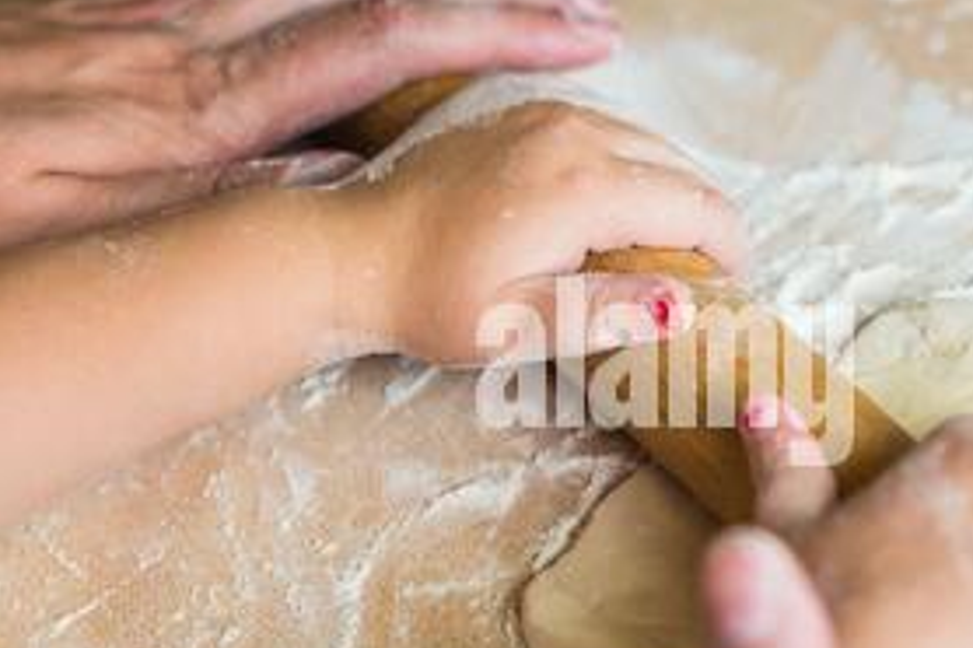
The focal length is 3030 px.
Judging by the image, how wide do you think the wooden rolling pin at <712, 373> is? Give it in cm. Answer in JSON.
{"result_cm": 4.3}
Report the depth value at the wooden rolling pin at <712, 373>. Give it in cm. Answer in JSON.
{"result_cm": 74.4}
